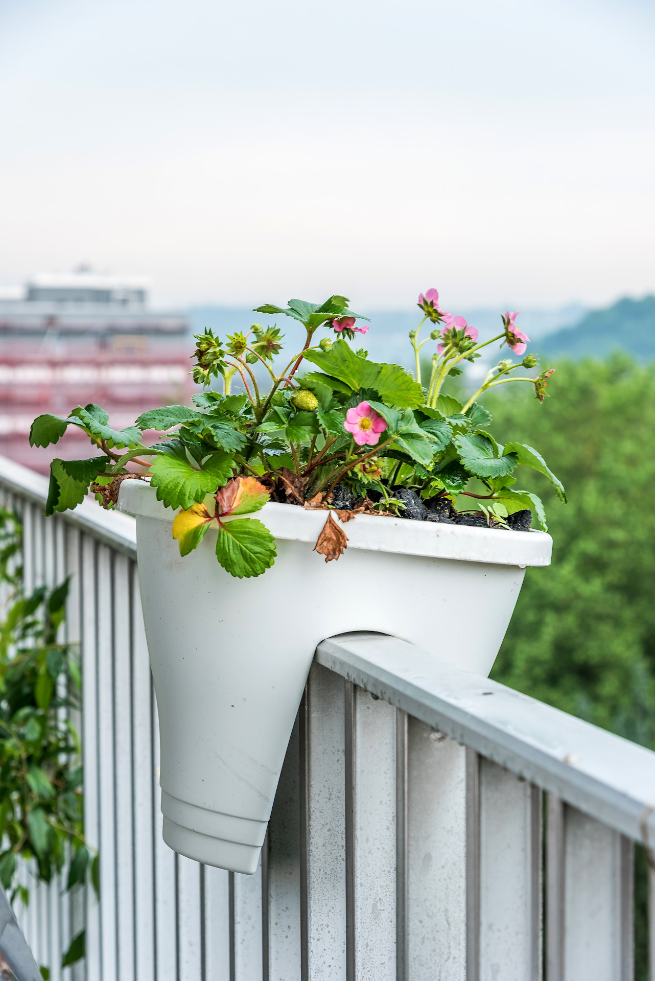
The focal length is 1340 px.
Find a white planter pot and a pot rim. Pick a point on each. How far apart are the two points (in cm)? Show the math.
White planter pot: pixel (280, 634), depth: about 88.5 cm
Pot rim: pixel (375, 531), depth: about 86.2 cm
Offset across the image: about 9.3 cm
Depth offset = 88.5 - 86.2 = 2.3 cm
Total distance = sqrt(offset across the image^2 + depth offset^2) = sqrt(9.3^2 + 2.3^2) = 9.6 cm
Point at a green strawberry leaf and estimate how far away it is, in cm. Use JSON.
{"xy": [368, 375], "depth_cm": 86.0}
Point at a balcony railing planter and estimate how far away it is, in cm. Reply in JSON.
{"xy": [297, 510], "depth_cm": 85.5}
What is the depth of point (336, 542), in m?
0.852
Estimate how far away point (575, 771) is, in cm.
65.3
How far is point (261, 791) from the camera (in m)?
0.912
